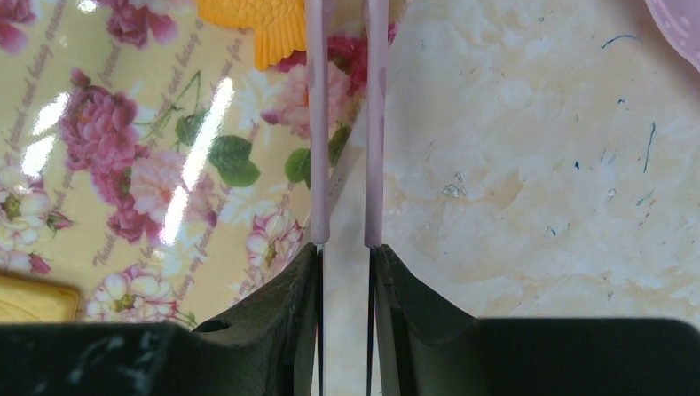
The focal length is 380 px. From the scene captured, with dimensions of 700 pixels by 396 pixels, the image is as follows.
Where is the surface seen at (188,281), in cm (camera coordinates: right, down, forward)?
(-7.0, 3.6, 16.8)

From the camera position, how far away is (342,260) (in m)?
0.178

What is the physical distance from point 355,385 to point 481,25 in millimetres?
180

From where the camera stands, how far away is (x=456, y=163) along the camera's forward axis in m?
0.174

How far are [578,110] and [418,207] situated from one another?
87 millimetres

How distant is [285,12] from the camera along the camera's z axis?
5.41 inches

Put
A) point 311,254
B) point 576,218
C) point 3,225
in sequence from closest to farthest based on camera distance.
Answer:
1. point 311,254
2. point 3,225
3. point 576,218

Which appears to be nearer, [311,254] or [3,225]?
[311,254]

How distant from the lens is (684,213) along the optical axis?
19.5 cm

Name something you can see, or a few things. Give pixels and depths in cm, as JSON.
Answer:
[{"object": "orange snack", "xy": [249, 8], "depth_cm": 13.9}]

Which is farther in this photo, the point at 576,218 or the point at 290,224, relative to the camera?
the point at 576,218

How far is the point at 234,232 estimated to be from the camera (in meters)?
0.165

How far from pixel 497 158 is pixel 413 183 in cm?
4.1

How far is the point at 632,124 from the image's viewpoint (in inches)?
7.06

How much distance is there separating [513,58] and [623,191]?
0.295 ft

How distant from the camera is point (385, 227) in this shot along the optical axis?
177 millimetres

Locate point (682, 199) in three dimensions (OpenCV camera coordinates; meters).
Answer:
(0.173, 0.001, 0.192)

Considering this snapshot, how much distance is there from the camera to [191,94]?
0.489ft
